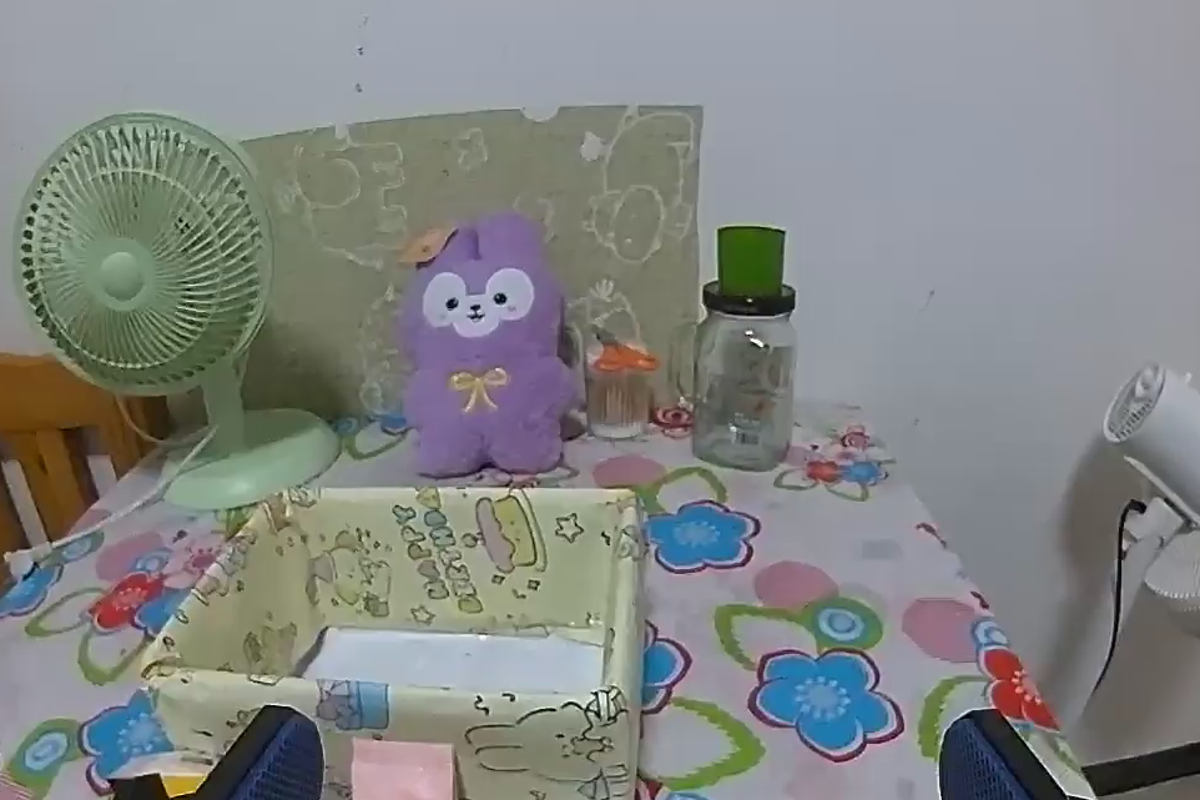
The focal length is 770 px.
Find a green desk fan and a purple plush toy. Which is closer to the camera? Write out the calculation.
Green desk fan: at (146, 265), depth ≈ 43.3 cm
Purple plush toy: at (493, 390), depth ≈ 58.5 cm
Comparison: 43.3 < 58.5
Answer: green desk fan
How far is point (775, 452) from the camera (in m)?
0.607
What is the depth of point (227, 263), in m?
0.462
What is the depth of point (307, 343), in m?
0.698
